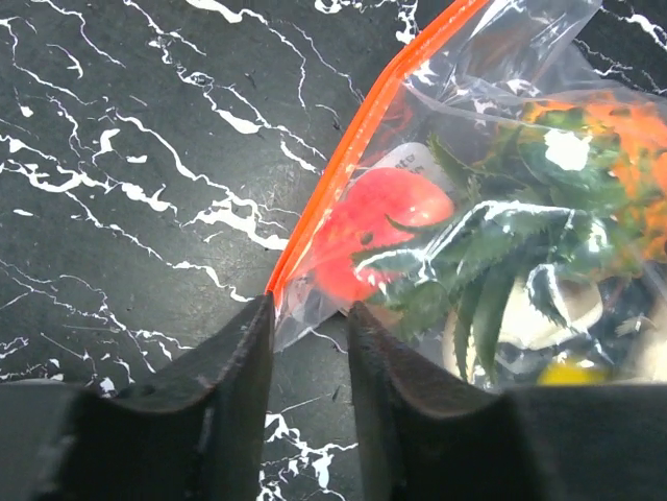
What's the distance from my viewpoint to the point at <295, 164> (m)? 0.276 meters
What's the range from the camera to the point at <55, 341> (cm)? 23.9 centimeters
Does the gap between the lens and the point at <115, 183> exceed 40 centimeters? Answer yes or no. no
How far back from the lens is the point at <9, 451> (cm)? 3.6 centimeters
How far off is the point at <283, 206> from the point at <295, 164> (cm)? 2.7 centimeters
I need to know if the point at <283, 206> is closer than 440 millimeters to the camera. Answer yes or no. yes
